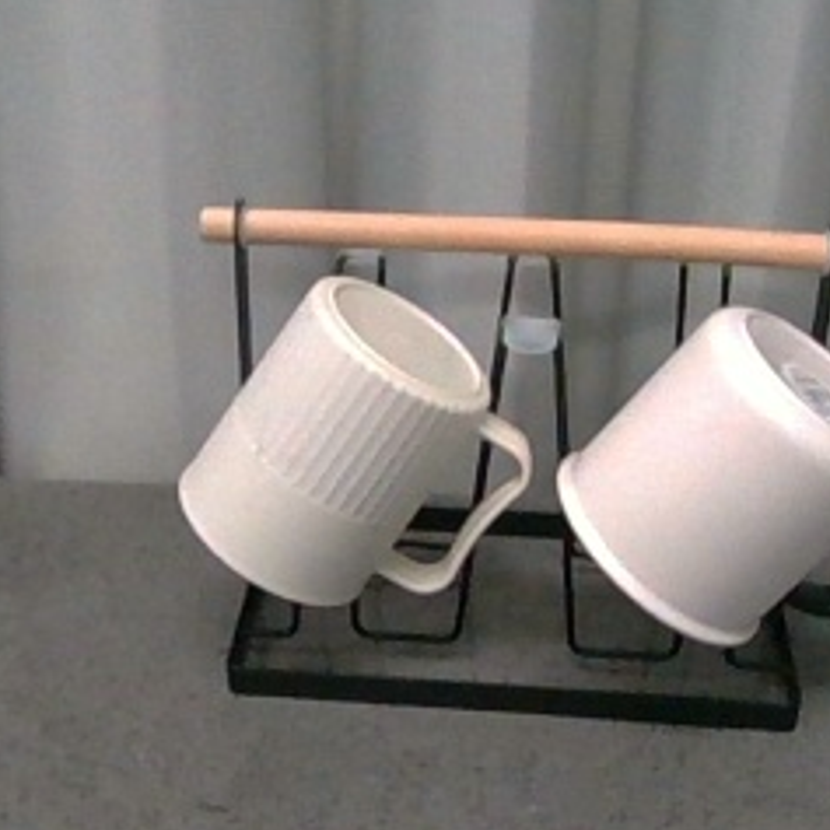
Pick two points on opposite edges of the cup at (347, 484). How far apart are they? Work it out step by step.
Actual size: about 11.4 cm
Edges: (273, 590), (454, 336)
Size in the image = sqrt((454 - 273)^2 + (590 - 336)^2) = 312 px
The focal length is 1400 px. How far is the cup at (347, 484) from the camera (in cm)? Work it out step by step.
Depth = focal length * actual size / size in the image = 1400 * 11.4 / 312 = 51.2 cm
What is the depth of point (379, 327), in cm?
50.1
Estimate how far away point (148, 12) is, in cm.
57.5
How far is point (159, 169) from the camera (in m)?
0.613
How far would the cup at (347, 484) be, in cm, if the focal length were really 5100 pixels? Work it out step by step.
Depth = focal length * actual size / size in the image = 5100 * 11.4 / 312 = 186.3 cm
